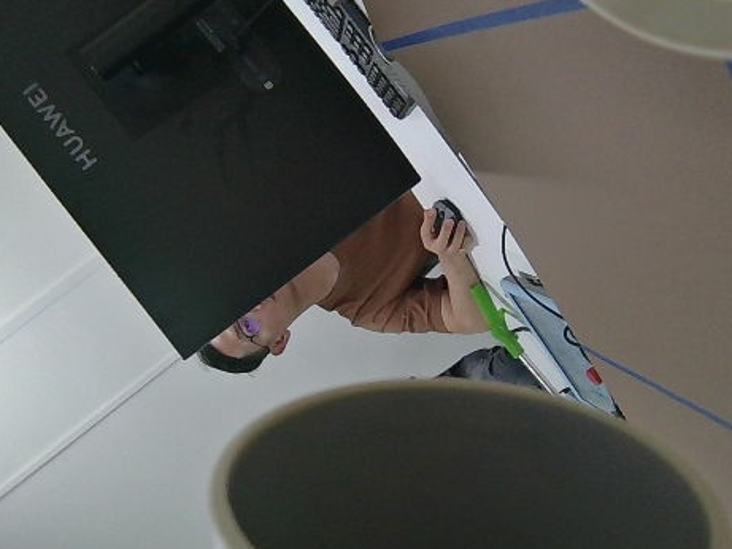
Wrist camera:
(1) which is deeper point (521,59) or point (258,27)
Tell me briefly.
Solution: Looks like point (258,27).
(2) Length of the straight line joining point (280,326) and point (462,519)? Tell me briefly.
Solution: Roughly 147.7 cm in a straight line.
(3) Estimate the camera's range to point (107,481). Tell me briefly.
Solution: It's 268.4 cm away.
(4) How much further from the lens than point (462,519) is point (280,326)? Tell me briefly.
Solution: Approximately 146.0 cm.
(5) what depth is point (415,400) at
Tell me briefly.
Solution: I'd estimate 16.3 cm.
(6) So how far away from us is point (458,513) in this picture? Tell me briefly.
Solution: Looks like 16.2 cm.
